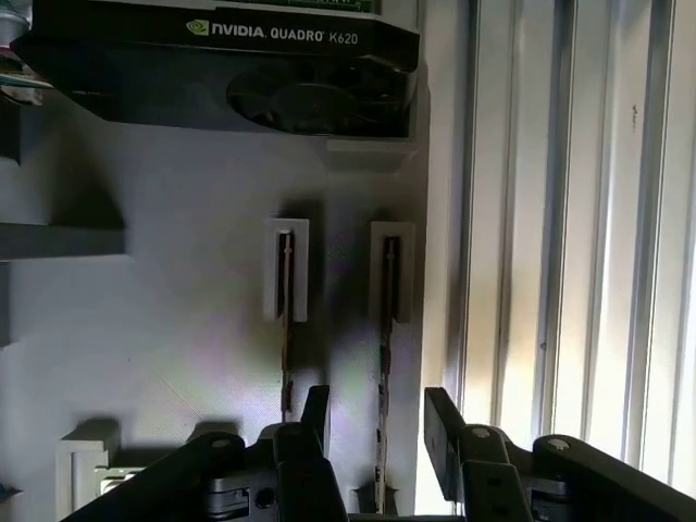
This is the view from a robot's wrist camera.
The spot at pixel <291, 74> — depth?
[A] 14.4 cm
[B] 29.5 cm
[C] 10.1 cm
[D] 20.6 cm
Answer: [C]
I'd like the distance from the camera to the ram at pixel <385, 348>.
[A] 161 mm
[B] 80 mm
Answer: [A]
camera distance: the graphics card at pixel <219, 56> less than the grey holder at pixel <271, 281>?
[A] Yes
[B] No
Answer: [A]
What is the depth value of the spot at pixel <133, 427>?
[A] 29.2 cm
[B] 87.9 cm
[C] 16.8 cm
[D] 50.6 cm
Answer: [C]
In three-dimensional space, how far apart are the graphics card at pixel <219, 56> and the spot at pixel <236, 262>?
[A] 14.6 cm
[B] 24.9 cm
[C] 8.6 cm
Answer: [C]
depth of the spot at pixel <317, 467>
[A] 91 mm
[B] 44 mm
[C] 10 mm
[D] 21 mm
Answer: [A]
